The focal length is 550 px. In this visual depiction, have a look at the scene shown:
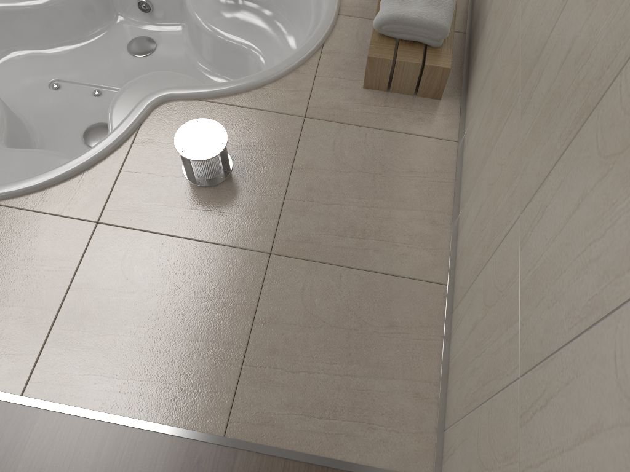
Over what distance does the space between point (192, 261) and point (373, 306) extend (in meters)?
0.51

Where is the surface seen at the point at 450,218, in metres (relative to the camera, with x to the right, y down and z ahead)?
(0.39, -0.05, 1.58)

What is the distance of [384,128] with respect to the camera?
68.2 inches

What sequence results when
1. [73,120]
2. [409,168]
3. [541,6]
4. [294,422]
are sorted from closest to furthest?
[541,6] → [294,422] → [409,168] → [73,120]

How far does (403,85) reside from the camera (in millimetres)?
1772

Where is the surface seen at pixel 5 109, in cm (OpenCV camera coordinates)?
(-129, -52, 226)

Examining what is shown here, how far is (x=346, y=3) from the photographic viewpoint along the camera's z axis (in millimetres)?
2012

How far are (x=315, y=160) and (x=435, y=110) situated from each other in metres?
0.44

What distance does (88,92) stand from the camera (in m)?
2.63

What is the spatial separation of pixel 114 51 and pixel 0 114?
72cm

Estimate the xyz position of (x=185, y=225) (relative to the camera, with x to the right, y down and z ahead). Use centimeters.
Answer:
(-37, -3, 154)

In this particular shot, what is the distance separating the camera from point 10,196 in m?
1.57

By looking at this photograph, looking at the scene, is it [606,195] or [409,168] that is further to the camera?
[409,168]

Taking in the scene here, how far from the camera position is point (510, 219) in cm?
105

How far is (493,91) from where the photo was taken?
1406 mm

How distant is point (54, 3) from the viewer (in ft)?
8.46

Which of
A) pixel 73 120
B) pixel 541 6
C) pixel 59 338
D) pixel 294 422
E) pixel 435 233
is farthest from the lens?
pixel 73 120

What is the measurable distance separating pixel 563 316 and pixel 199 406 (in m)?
0.89

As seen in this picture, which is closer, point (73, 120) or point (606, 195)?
point (606, 195)

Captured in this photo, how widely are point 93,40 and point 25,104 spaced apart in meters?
0.49

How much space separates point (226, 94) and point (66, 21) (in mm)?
1411

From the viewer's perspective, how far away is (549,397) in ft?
2.39

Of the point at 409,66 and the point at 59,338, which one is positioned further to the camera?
the point at 409,66
